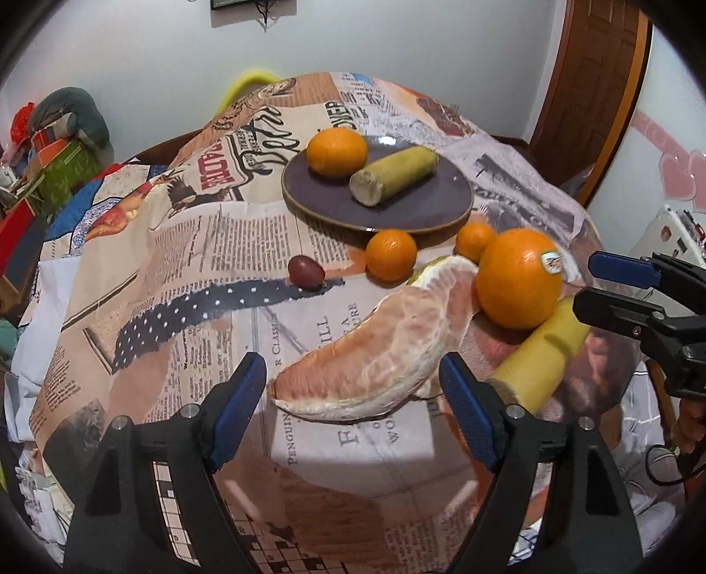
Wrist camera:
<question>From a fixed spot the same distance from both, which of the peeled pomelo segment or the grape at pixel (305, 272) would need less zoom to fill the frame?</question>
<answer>the peeled pomelo segment</answer>
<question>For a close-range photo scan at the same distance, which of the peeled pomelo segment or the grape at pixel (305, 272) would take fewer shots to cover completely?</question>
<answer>the grape</answer>
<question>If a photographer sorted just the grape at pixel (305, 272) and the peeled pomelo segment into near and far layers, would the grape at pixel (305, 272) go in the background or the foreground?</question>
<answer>the background</answer>
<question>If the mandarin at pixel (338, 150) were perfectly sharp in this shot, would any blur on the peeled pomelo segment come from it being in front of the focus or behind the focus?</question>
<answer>in front of the focus</answer>
